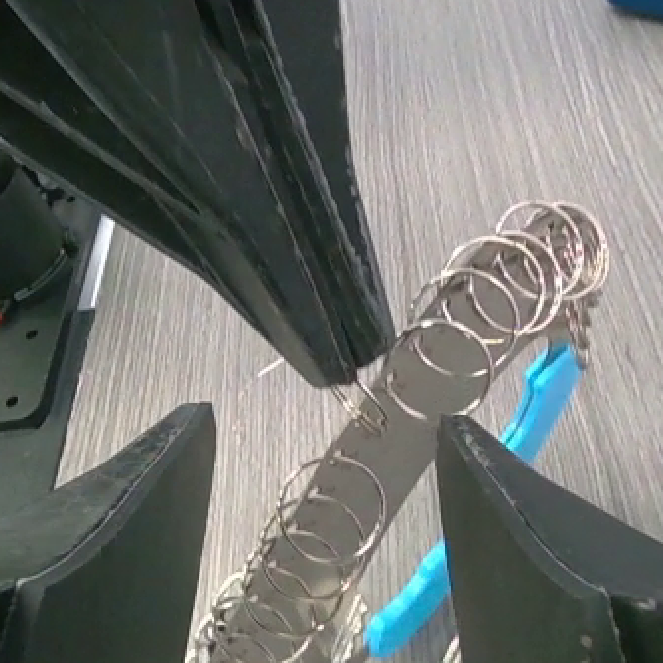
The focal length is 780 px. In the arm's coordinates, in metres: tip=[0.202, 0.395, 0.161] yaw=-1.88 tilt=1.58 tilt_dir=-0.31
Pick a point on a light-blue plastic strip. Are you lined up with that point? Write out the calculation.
Light-blue plastic strip: at (409, 604)
Spot straight below the gripper: (320, 432)
Gap right in the image ≈ 0.006 m
Gap up in the image ≈ 0.008 m, after correcting for the viewing angle (in raw pixels, the point is below the landing spot)
Image right, in the arm's axes = (cos(yaw), sin(yaw)) = (cos(-1.88), sin(-1.88)) = (-0.304, -0.953)
Image up, in the arm's axes = (-sin(yaw), cos(yaw)) = (0.953, -0.304)
Move = gap right * image right + gap up * image up = 0.006 * (-0.304, -0.953) + 0.008 * (0.953, -0.304) = (0.006, -0.008) m
New position = tip + move = (0.202, 0.395) + (0.006, -0.008) = (0.208, 0.387) m
Distance to move = sqrt(0.006^2 + (-0.008)^2) = 0.010 m
Lined up (within 0.02 m)? 0.010 < 0.02, so yes
